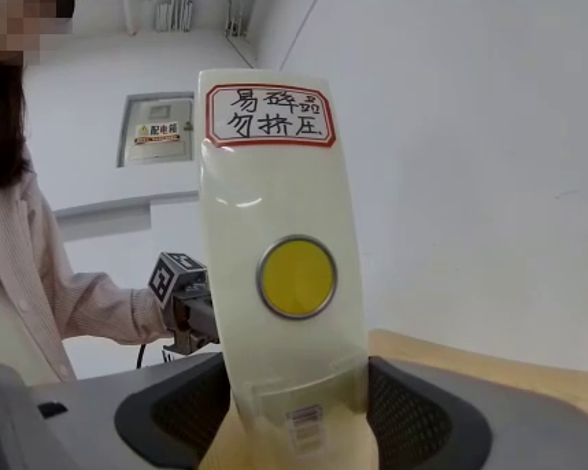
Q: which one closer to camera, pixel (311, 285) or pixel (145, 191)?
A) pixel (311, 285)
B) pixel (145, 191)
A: A) pixel (311, 285)
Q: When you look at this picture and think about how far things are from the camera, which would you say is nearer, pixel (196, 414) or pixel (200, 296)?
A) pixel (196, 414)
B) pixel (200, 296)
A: A) pixel (196, 414)
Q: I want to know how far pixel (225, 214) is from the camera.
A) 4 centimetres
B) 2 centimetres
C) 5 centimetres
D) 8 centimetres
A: D) 8 centimetres
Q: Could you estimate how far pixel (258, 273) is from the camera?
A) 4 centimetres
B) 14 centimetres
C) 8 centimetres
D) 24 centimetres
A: C) 8 centimetres
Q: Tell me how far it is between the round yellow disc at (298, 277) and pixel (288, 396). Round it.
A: 5 centimetres
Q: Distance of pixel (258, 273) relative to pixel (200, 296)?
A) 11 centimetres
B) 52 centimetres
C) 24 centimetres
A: C) 24 centimetres
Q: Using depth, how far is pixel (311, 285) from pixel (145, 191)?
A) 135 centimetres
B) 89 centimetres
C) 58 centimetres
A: A) 135 centimetres
